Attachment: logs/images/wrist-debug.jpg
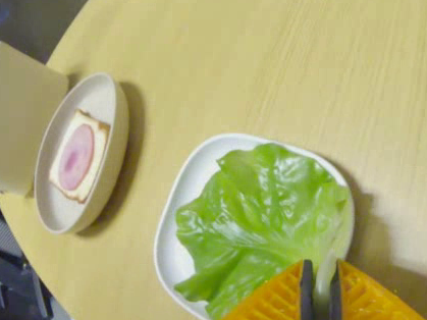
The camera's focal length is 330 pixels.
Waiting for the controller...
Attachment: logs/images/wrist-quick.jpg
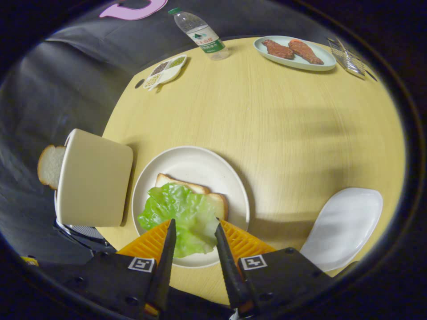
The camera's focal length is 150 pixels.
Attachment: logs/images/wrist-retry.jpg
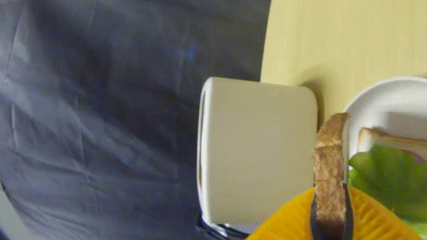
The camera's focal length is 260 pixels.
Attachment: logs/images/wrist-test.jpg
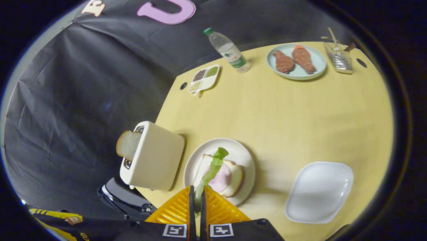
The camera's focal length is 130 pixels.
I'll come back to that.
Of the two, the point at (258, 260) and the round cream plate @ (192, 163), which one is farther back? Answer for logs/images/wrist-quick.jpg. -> The round cream plate @ (192, 163), by depth.
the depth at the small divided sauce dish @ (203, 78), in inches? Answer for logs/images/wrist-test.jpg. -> Roughly 23.1 inches.
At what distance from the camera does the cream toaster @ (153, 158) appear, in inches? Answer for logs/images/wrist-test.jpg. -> It's roughly 14.1 inches from the lens.
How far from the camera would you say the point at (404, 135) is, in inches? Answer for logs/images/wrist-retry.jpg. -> It's 7.2 inches away.
